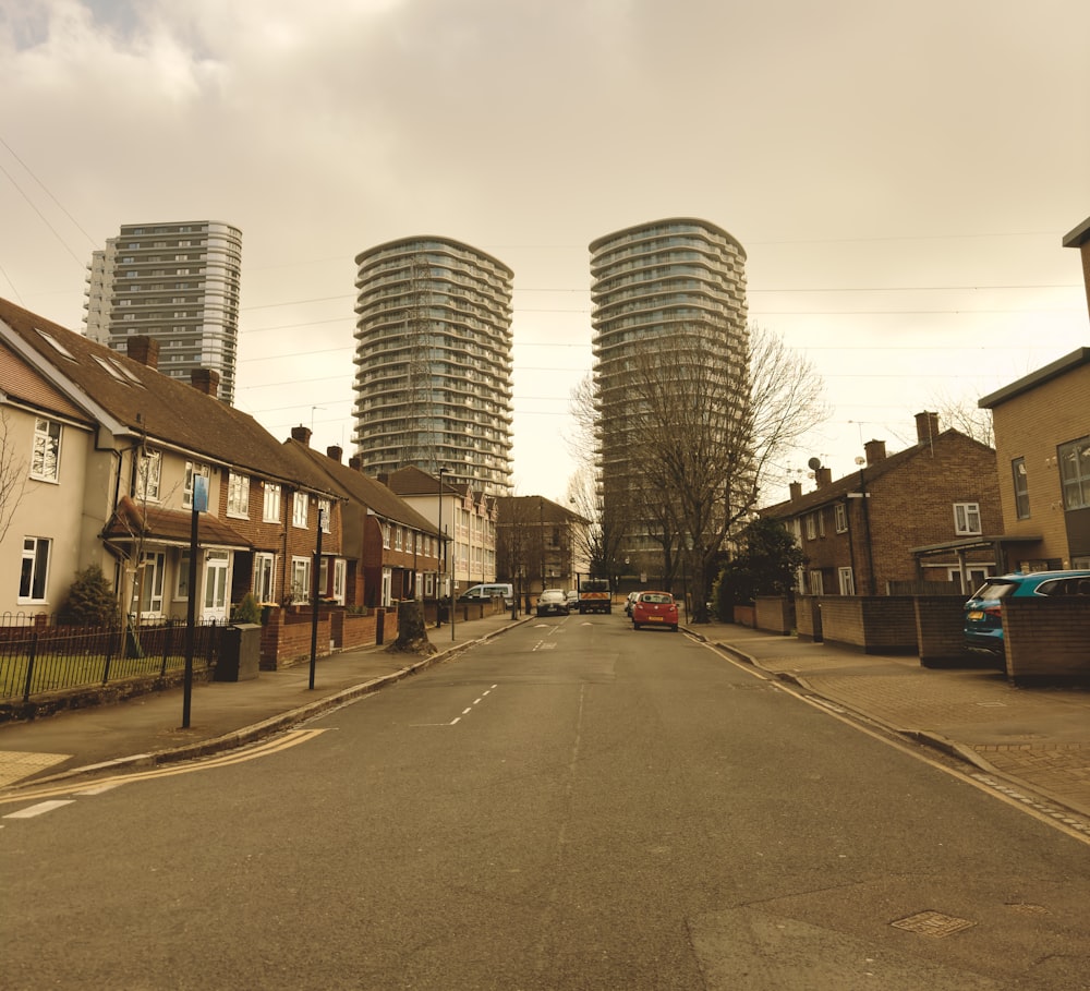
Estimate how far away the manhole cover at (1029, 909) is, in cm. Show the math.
Edges: (1005, 907), (1048, 910)
True size ≈ 23.9 cm
Apparent size = √((1048 - 1005)² + (910 - 907)²) = 43 px
Focal length ≈ 810 px
Distance = focal length × true size / apparent size = 810 × 23.9 / 43 = 450.2 cm
